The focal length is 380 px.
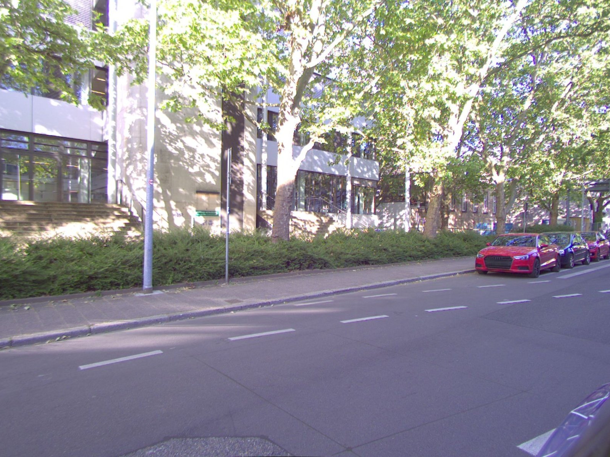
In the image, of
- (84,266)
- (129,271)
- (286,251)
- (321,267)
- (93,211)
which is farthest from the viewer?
(93,211)

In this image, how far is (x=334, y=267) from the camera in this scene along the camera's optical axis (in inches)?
474

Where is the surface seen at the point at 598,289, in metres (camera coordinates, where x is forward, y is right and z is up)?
(9.81, 7.16, -1.44)

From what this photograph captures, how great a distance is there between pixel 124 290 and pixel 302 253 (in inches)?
204

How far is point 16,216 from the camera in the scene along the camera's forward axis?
1220cm

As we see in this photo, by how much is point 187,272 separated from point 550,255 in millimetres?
12081

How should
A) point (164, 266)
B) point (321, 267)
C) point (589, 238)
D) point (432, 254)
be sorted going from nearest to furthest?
point (164, 266)
point (321, 267)
point (432, 254)
point (589, 238)

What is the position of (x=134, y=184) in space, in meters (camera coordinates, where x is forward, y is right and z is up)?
(16.05, -7.47, 1.84)

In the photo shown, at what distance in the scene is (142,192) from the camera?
16.0m

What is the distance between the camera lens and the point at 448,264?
15.0 m

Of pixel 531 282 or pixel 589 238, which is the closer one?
pixel 531 282

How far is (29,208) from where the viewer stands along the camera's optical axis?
42.5 feet

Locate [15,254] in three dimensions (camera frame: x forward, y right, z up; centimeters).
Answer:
(690, -556, -48)

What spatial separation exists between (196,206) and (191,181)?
45.7 inches

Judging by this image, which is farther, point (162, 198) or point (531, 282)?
point (162, 198)

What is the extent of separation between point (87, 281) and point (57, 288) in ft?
1.77

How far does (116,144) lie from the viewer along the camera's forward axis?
55.5 ft

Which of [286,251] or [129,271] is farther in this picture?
[286,251]

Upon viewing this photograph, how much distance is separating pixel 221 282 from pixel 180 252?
1287 mm

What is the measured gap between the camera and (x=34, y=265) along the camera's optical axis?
283 inches

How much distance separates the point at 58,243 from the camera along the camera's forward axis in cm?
781

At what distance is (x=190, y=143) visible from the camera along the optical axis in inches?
674

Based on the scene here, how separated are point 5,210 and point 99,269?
27.0ft
